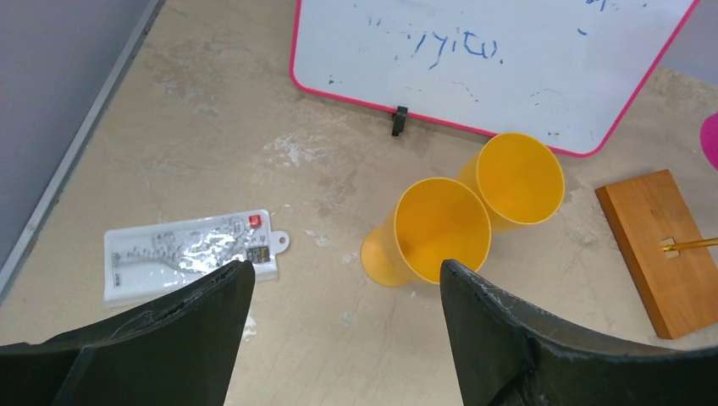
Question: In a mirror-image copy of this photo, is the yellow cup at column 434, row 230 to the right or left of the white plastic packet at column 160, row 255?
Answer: left

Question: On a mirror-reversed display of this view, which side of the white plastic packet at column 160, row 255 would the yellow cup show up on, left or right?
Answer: left

